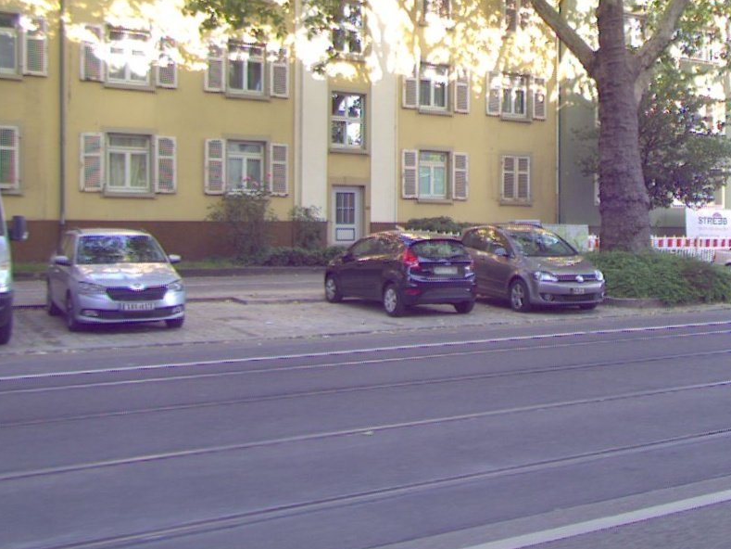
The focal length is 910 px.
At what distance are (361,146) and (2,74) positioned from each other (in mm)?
10592

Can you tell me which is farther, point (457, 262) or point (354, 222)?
point (354, 222)

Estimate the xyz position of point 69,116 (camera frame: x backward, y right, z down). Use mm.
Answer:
(-25863, -8045, -4198)

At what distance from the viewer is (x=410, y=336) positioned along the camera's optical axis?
40.6 ft

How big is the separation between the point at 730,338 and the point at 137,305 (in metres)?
8.35

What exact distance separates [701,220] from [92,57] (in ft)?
77.1

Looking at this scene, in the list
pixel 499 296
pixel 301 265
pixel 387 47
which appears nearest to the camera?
pixel 499 296

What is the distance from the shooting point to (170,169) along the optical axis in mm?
27178

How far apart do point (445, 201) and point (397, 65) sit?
478 centimetres

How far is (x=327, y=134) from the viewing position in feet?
96.2

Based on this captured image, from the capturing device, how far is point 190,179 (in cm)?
2747

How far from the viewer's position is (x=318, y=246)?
25.5 meters

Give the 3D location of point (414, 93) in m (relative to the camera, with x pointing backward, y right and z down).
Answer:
(-30.76, 1.69, -5.93)

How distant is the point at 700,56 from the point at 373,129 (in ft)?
52.0

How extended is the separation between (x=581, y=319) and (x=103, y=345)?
7201 millimetres

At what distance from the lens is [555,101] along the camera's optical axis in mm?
33472

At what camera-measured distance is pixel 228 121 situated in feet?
91.6

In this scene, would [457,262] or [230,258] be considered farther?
[230,258]

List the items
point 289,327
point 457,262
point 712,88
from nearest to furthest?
1. point 289,327
2. point 457,262
3. point 712,88

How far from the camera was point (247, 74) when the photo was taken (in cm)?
2861

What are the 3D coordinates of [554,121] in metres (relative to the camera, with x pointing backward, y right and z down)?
(-33.52, 7.10, -5.52)

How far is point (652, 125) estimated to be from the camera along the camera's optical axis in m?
30.1

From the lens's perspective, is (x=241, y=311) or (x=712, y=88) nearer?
(x=241, y=311)
